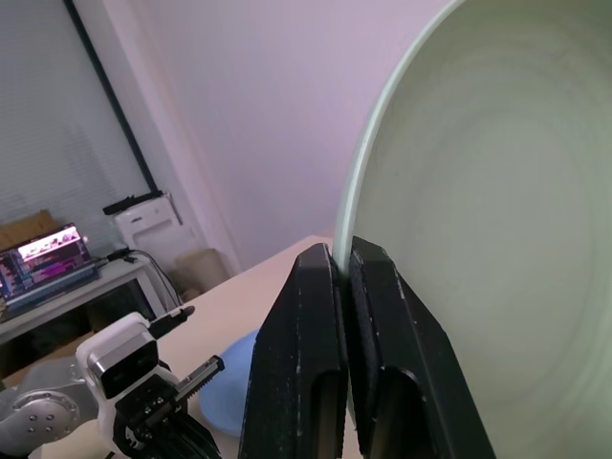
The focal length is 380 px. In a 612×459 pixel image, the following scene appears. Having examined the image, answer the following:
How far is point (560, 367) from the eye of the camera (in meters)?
0.147

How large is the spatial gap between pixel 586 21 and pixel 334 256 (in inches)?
5.18

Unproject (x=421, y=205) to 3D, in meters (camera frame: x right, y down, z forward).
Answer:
(0.038, -0.008, 0.119)

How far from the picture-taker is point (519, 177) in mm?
136

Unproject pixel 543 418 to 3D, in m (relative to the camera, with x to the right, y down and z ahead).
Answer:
(0.089, 0.070, 0.138)

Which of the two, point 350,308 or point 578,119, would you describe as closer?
point 350,308

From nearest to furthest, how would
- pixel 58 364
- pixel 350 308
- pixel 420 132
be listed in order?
pixel 350 308
pixel 420 132
pixel 58 364

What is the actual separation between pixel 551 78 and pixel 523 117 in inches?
0.75

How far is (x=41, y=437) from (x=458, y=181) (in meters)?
0.370

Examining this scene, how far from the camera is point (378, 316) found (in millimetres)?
66

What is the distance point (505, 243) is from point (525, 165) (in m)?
0.030

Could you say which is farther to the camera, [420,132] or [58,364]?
[58,364]

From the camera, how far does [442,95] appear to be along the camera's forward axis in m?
0.115

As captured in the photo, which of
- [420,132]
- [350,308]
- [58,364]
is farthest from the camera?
[58,364]

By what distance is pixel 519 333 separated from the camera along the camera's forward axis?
0.456 ft

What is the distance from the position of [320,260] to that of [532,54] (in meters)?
0.116

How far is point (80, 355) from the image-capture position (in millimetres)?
245

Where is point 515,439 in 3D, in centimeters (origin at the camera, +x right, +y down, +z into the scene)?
(7.5, 7.4, 13.1)

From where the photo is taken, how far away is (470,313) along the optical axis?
5.03 inches

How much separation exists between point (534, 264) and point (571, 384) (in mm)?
51

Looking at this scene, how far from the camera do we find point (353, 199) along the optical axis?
3.28 inches

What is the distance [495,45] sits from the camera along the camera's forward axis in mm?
121
